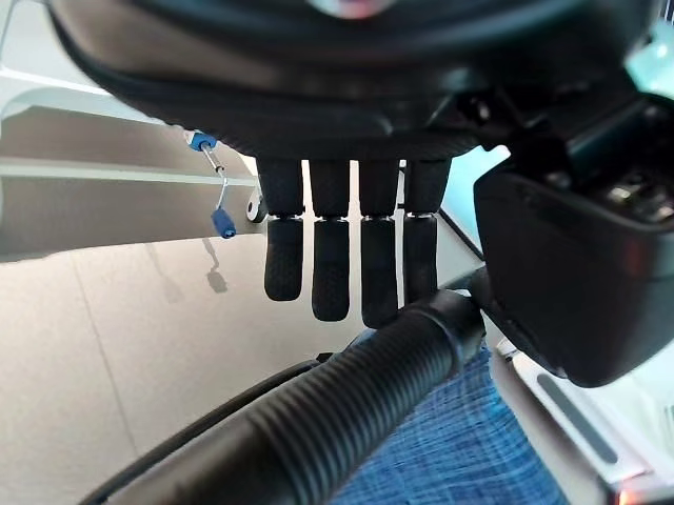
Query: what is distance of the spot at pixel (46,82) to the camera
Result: around 457mm
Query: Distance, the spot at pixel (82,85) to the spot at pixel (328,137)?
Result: around 634mm
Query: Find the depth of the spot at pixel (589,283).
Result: around 60mm
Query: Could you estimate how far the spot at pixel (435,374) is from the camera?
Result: around 96mm
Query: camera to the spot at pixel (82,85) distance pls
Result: around 486mm
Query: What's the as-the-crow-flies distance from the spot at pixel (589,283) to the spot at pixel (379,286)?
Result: around 75mm
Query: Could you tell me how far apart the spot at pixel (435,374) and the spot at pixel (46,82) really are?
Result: around 662mm
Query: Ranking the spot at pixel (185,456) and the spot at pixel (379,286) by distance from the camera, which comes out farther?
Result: the spot at pixel (379,286)
